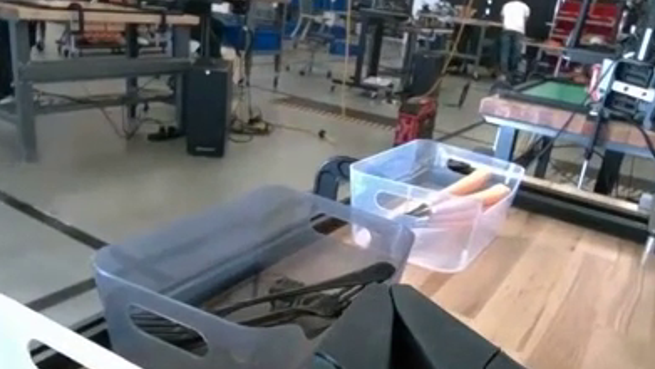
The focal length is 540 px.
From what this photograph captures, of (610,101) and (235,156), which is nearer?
(610,101)

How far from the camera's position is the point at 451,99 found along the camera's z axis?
16.639 feet

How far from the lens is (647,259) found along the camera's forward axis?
0.63m

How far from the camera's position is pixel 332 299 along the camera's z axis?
411mm

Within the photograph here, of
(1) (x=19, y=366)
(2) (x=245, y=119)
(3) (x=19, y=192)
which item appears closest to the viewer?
(1) (x=19, y=366)

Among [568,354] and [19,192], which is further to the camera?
[19,192]

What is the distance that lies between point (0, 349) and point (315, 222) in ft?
0.87

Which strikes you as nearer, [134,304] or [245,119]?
[134,304]

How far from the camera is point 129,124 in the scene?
13.583 feet

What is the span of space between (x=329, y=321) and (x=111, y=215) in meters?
2.54

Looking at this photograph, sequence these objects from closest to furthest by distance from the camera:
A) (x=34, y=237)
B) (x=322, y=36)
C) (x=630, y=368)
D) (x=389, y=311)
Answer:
(x=389, y=311), (x=630, y=368), (x=34, y=237), (x=322, y=36)

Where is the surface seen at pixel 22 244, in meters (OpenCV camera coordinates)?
(-1.303, 0.255, 2.330)

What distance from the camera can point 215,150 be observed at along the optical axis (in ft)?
12.77

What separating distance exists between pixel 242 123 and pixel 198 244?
13.145 ft

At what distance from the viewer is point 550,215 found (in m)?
0.73

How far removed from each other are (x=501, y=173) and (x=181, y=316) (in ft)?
1.73

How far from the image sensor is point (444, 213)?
0.54 m

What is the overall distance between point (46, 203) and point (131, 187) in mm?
482

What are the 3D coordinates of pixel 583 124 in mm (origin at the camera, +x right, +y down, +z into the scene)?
(783, -181, 1643)

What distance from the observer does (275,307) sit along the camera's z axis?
426mm

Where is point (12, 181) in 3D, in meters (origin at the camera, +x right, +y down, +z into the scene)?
(-1.706, -0.012, 2.976)

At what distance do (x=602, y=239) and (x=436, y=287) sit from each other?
0.990ft

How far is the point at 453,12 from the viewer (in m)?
4.89
